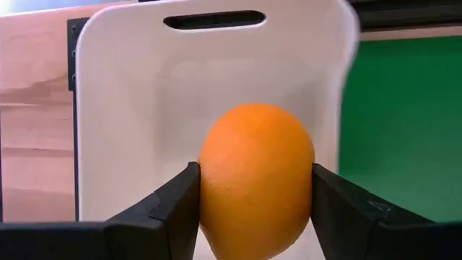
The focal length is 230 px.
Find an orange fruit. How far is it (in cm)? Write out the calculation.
Position in the image: (257, 177)
Endpoints: (201, 181), (311, 181)
Span in pixels = 311 - 201 = 110 px
Physical span ~ 4.4 cm
Depth = focal length * physical span / span in pixels = 230 * 4.4 / 110 = 9.2 cm
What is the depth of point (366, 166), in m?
0.16
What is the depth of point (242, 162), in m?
0.09
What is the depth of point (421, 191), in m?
0.16
